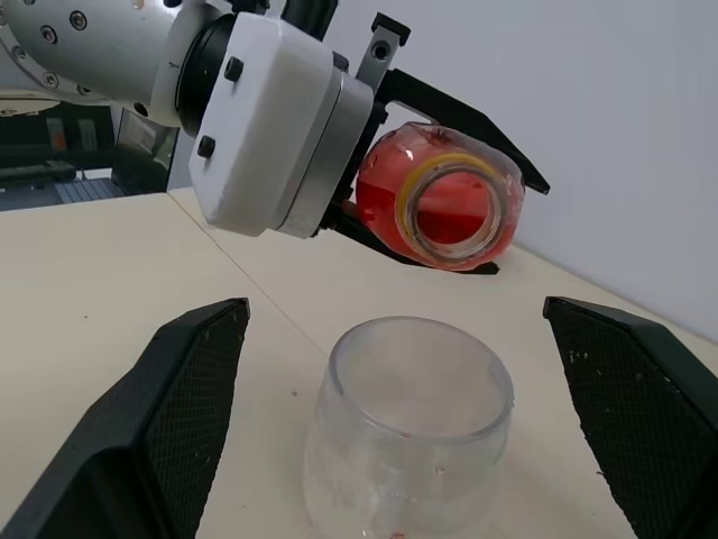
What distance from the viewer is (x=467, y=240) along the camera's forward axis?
5.74 inches

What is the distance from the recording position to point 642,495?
0.070 m

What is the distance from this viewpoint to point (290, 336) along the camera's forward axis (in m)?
0.419

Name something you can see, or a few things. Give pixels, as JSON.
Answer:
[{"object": "bottle", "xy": [444, 202]}, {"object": "wine glass", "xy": [411, 449]}]

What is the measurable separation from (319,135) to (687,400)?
90 mm

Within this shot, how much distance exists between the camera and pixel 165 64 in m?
0.148

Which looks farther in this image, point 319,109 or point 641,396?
point 319,109

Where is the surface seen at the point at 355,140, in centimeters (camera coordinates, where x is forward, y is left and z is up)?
(11.7, 0.0, 3.5)

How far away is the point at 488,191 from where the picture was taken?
14.0cm

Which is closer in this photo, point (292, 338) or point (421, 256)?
point (421, 256)

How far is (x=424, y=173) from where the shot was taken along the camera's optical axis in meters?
0.137

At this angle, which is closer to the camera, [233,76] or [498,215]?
[233,76]

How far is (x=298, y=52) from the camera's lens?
0.097 m

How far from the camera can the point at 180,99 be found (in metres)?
0.159

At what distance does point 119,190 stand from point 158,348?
1.051 metres

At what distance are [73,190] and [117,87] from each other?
0.966 m

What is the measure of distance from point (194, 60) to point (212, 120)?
0.165 feet

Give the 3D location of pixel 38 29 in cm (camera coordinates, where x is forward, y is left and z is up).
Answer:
(14.8, 10.7, 8.2)
